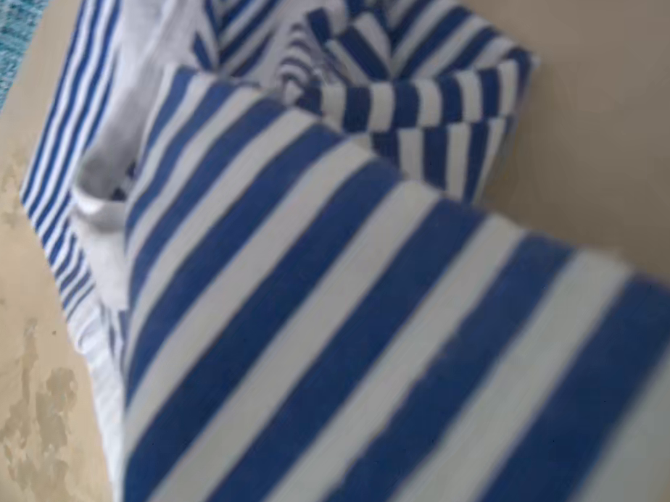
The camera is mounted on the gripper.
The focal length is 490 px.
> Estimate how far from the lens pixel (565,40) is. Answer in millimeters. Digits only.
121
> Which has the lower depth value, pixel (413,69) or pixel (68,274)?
pixel (413,69)
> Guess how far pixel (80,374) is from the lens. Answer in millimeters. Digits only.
239
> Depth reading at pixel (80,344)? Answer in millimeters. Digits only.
212
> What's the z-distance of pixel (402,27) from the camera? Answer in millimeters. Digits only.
123
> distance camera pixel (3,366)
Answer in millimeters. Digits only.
300
